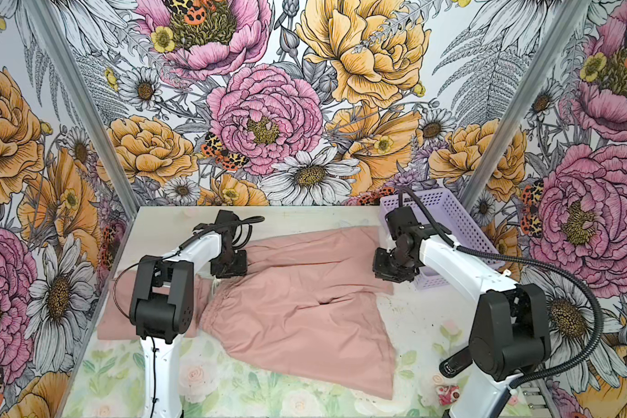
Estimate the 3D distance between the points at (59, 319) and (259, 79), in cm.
80.5
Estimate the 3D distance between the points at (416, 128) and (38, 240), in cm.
105.0
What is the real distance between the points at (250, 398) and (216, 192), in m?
0.696
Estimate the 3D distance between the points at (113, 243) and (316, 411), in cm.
81.9
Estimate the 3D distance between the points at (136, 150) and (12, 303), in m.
0.562
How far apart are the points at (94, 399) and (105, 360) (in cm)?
9.4
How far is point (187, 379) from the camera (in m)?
0.860
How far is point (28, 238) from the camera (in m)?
0.763
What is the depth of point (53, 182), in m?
0.848
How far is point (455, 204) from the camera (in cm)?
115.7
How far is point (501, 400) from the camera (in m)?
0.575
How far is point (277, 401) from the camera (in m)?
0.829
